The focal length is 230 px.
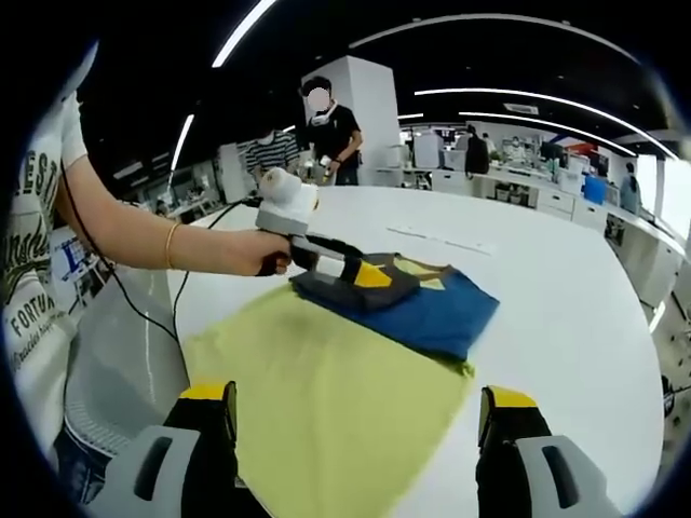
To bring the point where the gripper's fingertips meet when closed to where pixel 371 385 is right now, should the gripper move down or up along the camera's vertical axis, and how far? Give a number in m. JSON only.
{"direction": "down", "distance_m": 0.055}

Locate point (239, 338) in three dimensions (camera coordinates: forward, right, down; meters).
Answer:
(0.306, -0.174, 0.090)

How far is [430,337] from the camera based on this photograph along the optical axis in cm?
26.8

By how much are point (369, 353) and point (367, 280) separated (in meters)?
0.09

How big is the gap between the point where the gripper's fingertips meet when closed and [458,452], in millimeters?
122

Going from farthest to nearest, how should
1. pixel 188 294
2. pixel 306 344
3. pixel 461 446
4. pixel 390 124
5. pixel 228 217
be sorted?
pixel 390 124 > pixel 228 217 > pixel 188 294 > pixel 306 344 > pixel 461 446

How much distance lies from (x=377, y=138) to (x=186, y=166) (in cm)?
444.1

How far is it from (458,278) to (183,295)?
618 millimetres

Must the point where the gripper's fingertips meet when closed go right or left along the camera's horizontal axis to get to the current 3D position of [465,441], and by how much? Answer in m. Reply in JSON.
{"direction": "right", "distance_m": 0.086}

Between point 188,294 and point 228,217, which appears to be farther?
point 228,217

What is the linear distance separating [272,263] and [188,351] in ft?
0.72

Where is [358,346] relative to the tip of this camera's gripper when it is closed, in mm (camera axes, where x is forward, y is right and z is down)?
(138, -6, 26)

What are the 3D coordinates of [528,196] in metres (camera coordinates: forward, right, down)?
(3.272, 3.362, -1.587)

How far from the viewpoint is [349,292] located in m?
0.37

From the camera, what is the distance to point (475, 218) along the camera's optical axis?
2.129 ft

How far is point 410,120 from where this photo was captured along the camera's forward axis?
453.9 centimetres

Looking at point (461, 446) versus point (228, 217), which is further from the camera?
point (228, 217)

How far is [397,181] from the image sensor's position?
2.87 meters

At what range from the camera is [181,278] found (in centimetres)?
53.9

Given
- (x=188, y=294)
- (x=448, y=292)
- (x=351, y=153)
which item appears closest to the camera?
(x=448, y=292)

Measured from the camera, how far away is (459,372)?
0.22 meters

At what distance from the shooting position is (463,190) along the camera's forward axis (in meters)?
1.99

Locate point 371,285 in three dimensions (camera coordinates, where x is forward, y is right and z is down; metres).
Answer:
(0.268, 0.020, 0.008)

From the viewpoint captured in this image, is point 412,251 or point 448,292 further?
point 412,251

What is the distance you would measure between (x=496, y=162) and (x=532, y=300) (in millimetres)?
5006

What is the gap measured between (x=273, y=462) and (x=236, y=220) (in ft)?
3.62

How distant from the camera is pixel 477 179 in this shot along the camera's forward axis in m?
2.02
